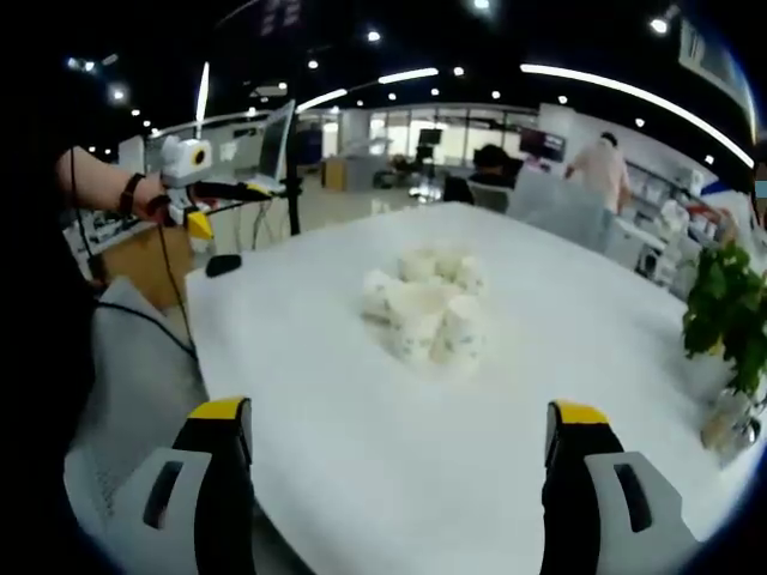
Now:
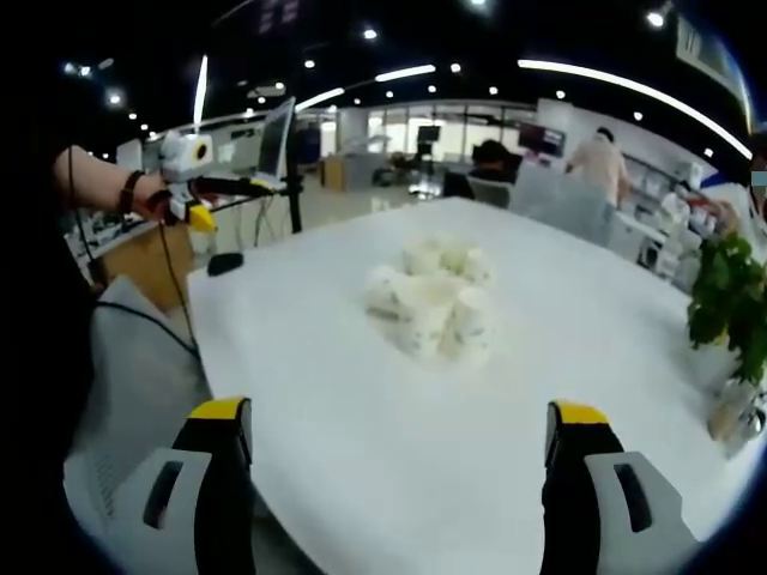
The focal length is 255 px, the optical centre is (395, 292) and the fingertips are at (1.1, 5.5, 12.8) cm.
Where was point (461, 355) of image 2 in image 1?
[452, 362]
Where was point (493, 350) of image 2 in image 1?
[483, 358]
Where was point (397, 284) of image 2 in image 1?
[390, 291]
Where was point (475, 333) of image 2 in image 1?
[465, 341]
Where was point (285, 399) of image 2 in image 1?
[280, 400]
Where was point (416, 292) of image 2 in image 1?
[408, 300]
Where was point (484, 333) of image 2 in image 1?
[474, 342]
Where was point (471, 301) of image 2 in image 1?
[461, 310]
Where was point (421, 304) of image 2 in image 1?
[412, 311]
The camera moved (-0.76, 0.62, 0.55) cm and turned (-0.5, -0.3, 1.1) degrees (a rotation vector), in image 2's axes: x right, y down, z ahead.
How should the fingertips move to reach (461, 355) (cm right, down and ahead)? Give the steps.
In image 1: (452, 362)
Lens distortion: small
Without the rotation = (452, 362) rotated by (0.5, 0.3, -1.1) degrees = (455, 359)
Shift in x = 455 - 461 = -6 px, too small to triangulate
Depth by eye ≈ 30.3 cm
Right of the camera ≈ 8.2 cm
Down from the camera ≈ 7.8 cm
From the fingertips = (right, down, depth) - fingertips = (8.2, 7.8, 30.3) - (1.1, 5.5, 12.8) = (7.1, 2.3, 17.5) cm
Between the fingers? no
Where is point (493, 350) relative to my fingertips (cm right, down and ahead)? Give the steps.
In image 1: (483, 358)
Lens distortion: small
Without the rotation = (483, 358) rotated by (0.5, 0.3, -1.1) degrees = (486, 354)
Shift in x = 486 - 493 = -7 px, too small to triangulate
Depth by eye ≈ 33.0 cm
Right of the camera ≈ 13.5 cm
Down from the camera ≈ 8.1 cm
From the fingertips = (right, down, depth) - fingertips = (13.5, 8.1, 33.0) - (1.1, 5.5, 12.8) = (12.4, 2.6, 20.2) cm
Between the fingers? no
